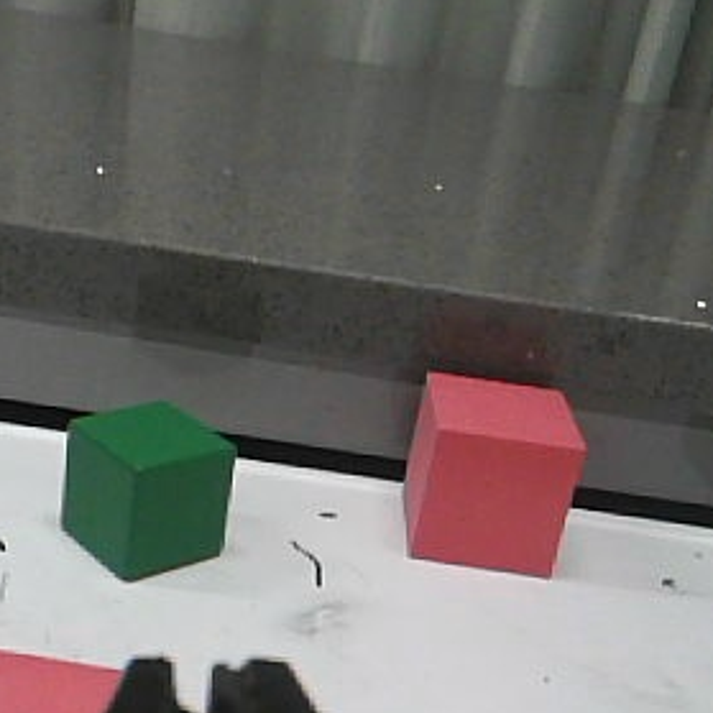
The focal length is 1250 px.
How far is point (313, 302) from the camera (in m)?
0.555
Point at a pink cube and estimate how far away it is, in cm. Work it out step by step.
Pixel: (494, 458)
Opposite edges: (480, 567), (507, 385)
Size in the image = √((507 - 480)² + (567 - 385)²) = 184 px
Actual size ≈ 8.0 cm
Distance = focal length × actual size / size in the image = 1250 × 8.0 / 184 = 54.3 cm
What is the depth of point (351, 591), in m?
0.494
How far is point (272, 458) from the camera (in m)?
0.594
